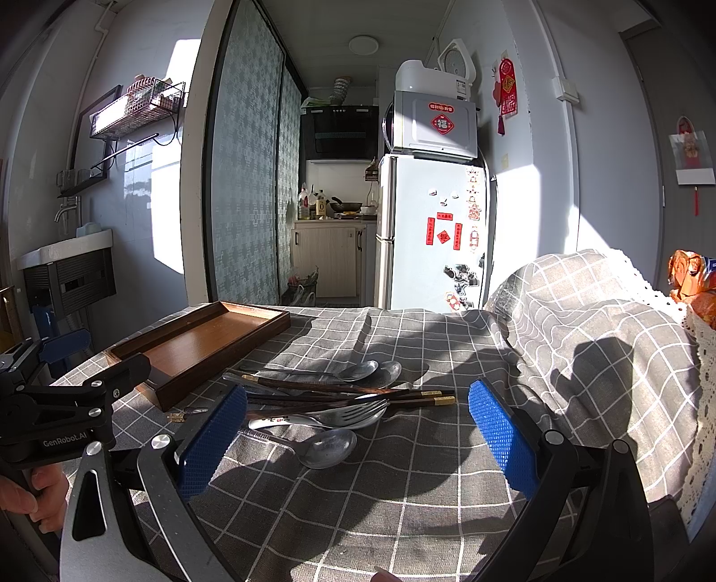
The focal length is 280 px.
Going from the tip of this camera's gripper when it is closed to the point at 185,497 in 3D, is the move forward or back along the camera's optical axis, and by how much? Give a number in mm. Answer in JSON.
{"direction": "back", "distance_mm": 78}

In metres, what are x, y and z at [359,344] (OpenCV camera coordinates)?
(0.003, 0.063, 0.403)

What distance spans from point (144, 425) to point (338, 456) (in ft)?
0.671

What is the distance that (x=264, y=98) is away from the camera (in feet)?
4.122

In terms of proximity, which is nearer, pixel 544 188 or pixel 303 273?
pixel 544 188

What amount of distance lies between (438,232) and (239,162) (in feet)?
3.246

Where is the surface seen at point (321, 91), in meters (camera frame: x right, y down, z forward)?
(-0.359, -2.140, 2.185)

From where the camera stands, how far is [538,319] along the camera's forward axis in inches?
12.13

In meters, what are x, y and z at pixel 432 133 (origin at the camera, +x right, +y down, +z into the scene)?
(0.265, -0.589, 0.808)

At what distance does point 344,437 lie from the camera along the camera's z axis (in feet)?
0.659

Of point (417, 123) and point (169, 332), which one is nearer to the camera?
point (169, 332)

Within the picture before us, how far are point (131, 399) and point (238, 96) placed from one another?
136.0 centimetres

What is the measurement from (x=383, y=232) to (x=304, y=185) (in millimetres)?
1713

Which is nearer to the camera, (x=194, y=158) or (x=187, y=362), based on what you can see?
(x=187, y=362)

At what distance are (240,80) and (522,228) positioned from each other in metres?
1.402

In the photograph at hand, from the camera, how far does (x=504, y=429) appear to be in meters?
0.075

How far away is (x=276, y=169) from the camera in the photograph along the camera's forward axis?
1.696 metres

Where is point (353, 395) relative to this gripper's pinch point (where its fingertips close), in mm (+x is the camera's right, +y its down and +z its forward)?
(-5, 65, 155)

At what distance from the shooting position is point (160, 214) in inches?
26.97

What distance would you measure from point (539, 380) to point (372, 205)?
2.167 metres

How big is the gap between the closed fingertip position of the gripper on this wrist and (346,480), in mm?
108

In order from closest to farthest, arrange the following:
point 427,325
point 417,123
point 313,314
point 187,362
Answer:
1. point 187,362
2. point 427,325
3. point 313,314
4. point 417,123

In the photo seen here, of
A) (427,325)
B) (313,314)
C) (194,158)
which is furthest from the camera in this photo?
(194,158)

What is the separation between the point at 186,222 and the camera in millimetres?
730

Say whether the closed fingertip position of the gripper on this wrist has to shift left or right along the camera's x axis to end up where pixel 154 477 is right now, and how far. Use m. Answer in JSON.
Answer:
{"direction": "left", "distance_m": 0.053}

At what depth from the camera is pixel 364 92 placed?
214.2cm

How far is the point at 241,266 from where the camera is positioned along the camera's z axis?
1297mm
